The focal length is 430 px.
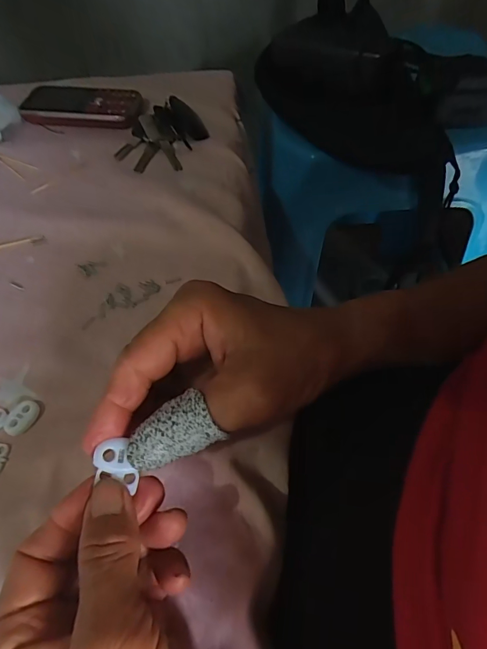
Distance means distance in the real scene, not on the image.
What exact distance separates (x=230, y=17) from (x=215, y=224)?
0.479 metres

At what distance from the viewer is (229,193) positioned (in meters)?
0.366

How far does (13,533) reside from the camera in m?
0.224

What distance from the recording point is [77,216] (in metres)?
0.355

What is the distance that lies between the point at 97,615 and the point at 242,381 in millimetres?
96

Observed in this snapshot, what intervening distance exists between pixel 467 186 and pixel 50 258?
0.413m

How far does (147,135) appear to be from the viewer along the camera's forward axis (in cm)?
40.9

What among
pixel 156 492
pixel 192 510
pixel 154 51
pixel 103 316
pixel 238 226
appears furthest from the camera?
pixel 154 51

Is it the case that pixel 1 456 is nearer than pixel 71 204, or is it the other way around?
pixel 1 456

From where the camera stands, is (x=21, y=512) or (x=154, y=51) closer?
(x=21, y=512)

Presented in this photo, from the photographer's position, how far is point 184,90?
1.509 ft

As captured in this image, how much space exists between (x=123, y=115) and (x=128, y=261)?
0.609 ft

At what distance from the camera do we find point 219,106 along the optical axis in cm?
44.3

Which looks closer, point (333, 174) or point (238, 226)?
point (238, 226)

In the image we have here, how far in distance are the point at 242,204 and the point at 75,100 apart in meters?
0.227

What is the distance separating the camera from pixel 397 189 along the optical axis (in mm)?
444

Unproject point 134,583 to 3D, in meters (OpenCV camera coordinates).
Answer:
(-0.039, 0.093, 0.154)

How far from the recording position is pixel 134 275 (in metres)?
0.320

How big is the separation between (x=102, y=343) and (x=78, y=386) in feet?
0.109

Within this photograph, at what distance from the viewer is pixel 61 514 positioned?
0.584ft

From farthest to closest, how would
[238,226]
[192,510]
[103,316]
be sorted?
1. [238,226]
2. [103,316]
3. [192,510]

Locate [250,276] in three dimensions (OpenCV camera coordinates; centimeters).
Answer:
(0.5, -3.7, 32.4)

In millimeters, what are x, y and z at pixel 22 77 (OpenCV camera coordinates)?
(-361, -404, 699)
